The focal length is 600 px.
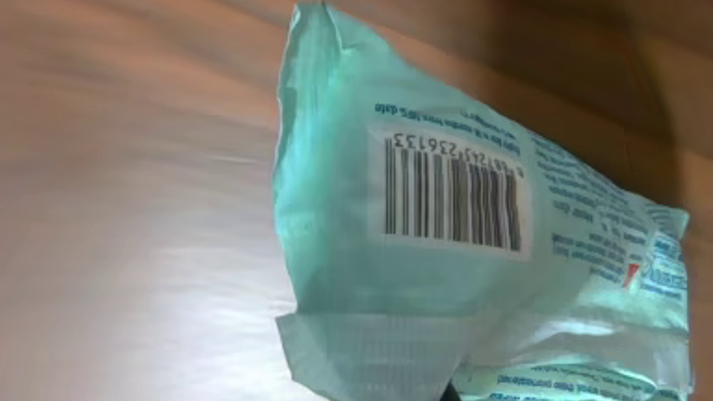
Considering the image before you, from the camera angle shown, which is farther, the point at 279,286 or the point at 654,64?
the point at 279,286

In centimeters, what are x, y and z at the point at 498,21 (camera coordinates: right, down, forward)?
(3.9, -4.9, 16.6)

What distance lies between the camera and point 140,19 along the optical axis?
17.6 cm

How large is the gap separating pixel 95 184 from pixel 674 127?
0.172m

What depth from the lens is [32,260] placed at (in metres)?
0.196

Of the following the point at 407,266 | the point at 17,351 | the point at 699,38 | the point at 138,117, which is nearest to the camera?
the point at 407,266

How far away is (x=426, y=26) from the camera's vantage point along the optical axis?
0.551 ft

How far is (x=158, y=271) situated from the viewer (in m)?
0.192

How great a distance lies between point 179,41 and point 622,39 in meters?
0.125

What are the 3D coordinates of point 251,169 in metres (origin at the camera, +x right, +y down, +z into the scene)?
(-0.031, -0.009, 0.182)

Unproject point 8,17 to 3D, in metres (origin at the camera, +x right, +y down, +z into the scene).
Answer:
(-0.102, -0.054, 0.181)

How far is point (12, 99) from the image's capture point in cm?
18.6

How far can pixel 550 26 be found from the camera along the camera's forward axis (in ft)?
0.539

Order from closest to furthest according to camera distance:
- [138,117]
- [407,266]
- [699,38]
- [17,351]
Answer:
[407,266], [699,38], [138,117], [17,351]

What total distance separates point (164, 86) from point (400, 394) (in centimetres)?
13.4

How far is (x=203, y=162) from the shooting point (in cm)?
18.3

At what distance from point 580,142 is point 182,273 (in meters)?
0.127

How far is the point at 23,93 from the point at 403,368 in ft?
0.526

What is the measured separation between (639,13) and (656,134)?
3.4cm

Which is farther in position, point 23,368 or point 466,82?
point 23,368

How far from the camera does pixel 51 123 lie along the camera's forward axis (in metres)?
0.186

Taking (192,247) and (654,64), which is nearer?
(654,64)

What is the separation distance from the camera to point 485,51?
16.7 centimetres
